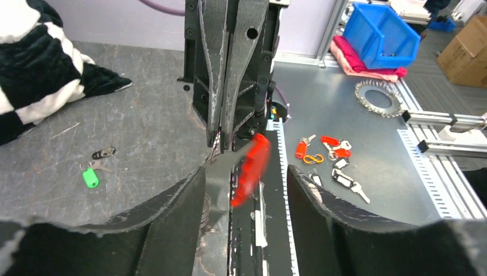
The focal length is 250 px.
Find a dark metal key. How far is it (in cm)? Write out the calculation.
Location: (104, 153)
Opposite edges: (92, 157), (115, 150)
Apparent size = √((115 − 92)² + (157 − 150)²) = 24 px
Physical size ≈ 4.9 cm
Distance from the camera = focal length × physical size / apparent size = 250 × 4.9 / 24 = 51.0 cm
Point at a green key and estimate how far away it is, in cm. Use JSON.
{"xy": [90, 177], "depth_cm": 50.3}
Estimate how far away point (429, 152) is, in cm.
65.3
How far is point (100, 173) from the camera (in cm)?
51.7
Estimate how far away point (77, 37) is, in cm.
82.2
